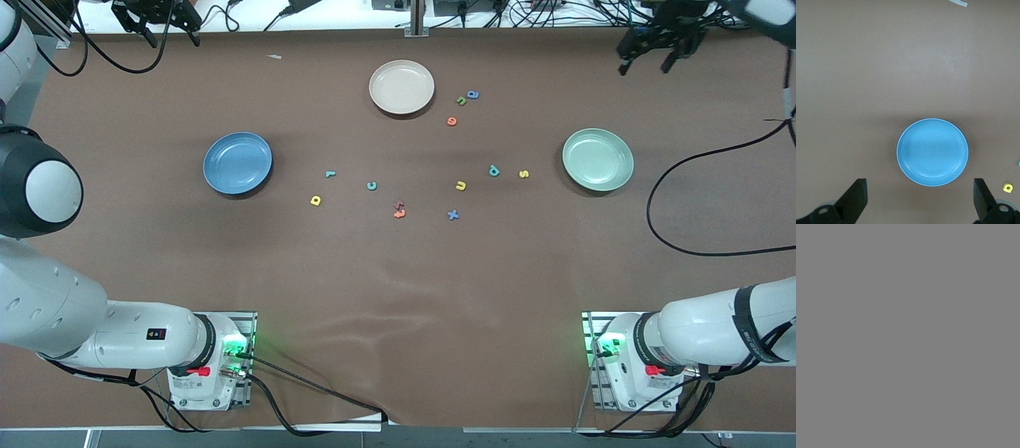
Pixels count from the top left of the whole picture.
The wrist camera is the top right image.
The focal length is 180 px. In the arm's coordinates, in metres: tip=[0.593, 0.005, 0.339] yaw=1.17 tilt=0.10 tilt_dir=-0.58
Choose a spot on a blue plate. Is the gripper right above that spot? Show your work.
Blue plate: pixel (932, 151)
Going straight down, the gripper lands at: (930, 113)
Gap right in the picture ≈ 0.002 m
Gap up in the picture ≈ -0.110 m
Picture right, in the arm's axes = (cos(yaw), sin(yaw)) = (cos(1.17), sin(1.17)) = (0.390, 0.921)
Picture up, in the arm's axes = (-sin(yaw), cos(yaw)) = (-0.921, 0.390)
Move = gap right · picture right + gap up · picture up = 0.002 · (0.390, 0.921) + (-0.110) · (-0.921, 0.390) = (0.102, -0.041) m
Target = tip + move = (0.593, 0.005) + (0.102, -0.041) = (0.695, -0.036) m
Length of the move = √(0.102² + (-0.041)²) = 0.110 m
Lined up (within 0.02 m)? 0.110 ≥ 0.02, so no
